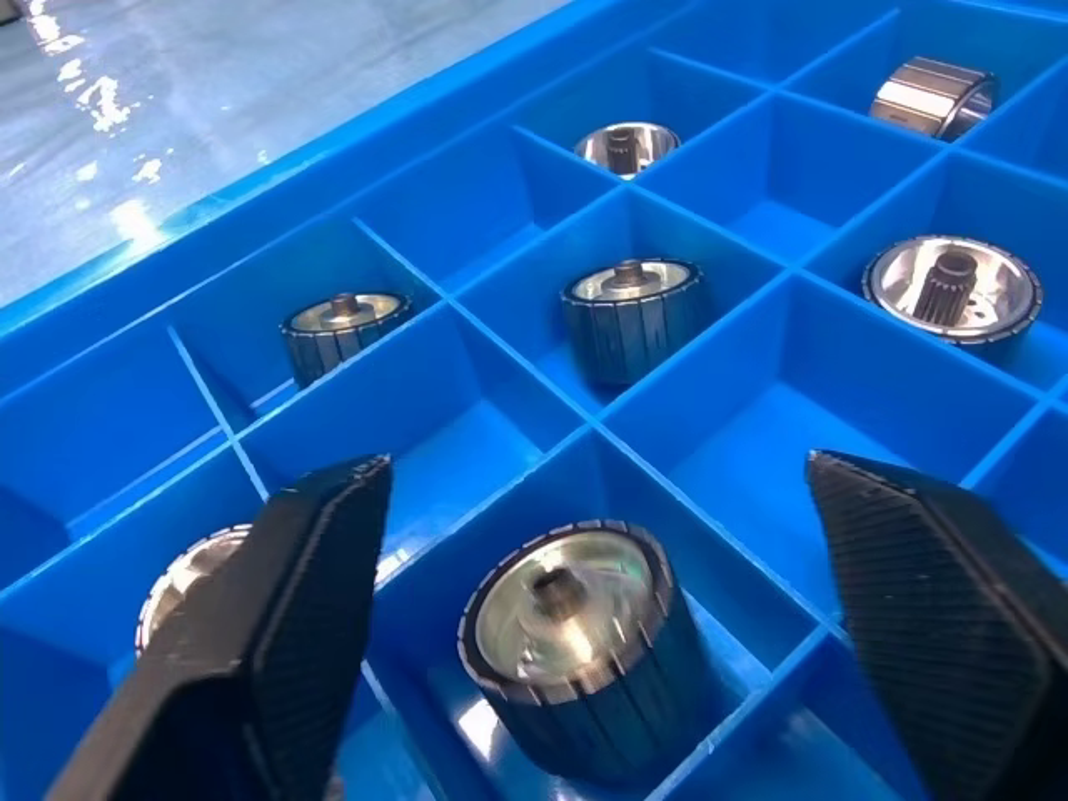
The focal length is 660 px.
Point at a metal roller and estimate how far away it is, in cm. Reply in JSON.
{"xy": [579, 643], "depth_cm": 10.4}
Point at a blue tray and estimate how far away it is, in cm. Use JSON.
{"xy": [488, 241], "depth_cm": 20.9}
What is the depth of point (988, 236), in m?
0.160
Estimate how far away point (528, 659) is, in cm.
10.6
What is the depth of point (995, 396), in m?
0.121
